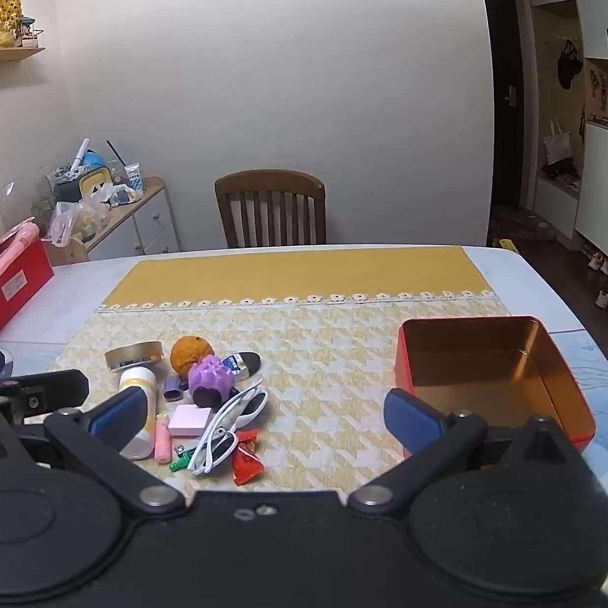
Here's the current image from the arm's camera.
**How much distance separates the camera from the purple toy at column 211, row 383?
A: 0.57 m B: 0.17 m C: 0.38 m D: 0.25 m**
C

**Planning a pinch grasp on the purple toy at column 211, row 383: how wide is it?
A: 0.05 m B: 0.02 m**
A

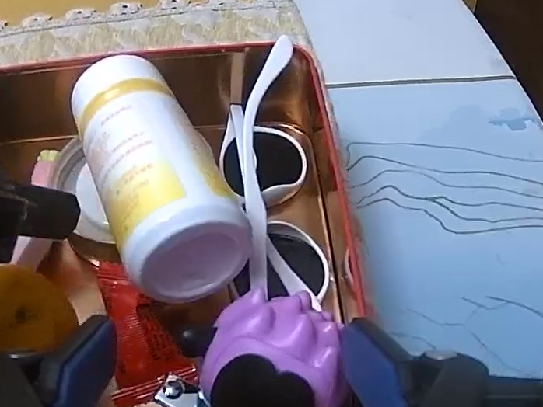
**How much distance separates the camera from the round jar at column 177, row 222?
A: 0.18 m B: 0.11 m**
A

**Planning a pinch grasp on the round jar at column 177, row 222: how wide is it?
A: 0.08 m B: 0.04 m**
B

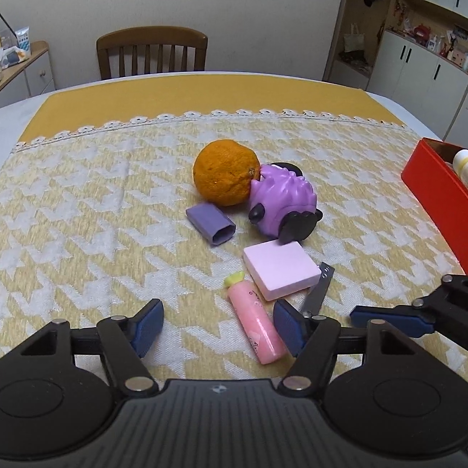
**How much distance separates the camera from the pink block at column 282, row 270?
A: 0.17 m B: 0.37 m**
A

**Planning a pinch grasp on the orange ball at column 225, row 168: how wide is it, in metres? Roughly is fine.**
0.05 m

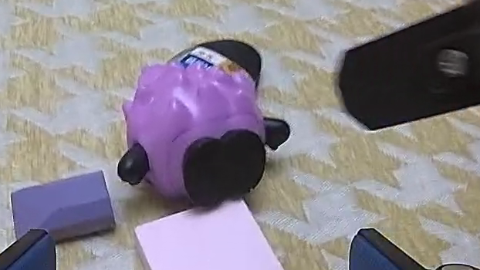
**How much distance separates the camera from the pink square block at column 211, row 263?
A: 0.10 m B: 0.19 m C: 0.03 m D: 0.06 m**
B

**Planning a pinch grasp on the purple sheep toy at column 198, row 131: how wide is it?
A: 0.11 m B: 0.05 m C: 0.02 m D: 0.01 m**
B

